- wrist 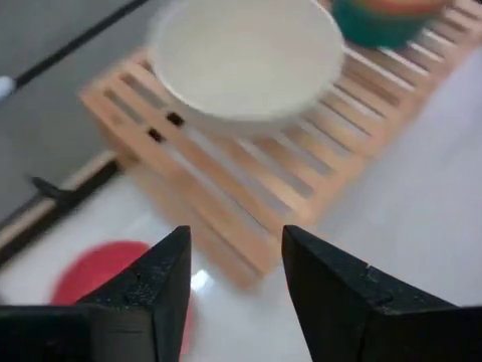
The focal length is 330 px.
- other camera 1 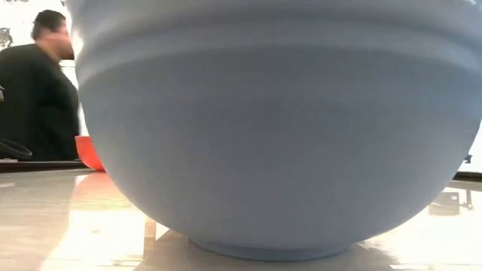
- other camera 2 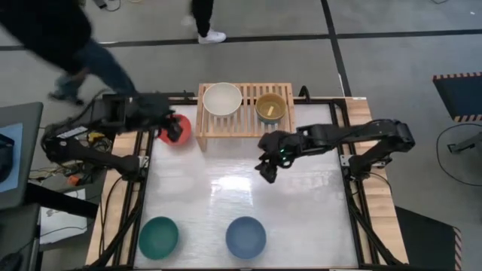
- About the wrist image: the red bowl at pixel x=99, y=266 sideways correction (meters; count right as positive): -0.136
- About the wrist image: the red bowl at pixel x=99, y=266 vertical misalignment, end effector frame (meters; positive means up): -0.163
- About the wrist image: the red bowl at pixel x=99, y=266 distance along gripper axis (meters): 0.224
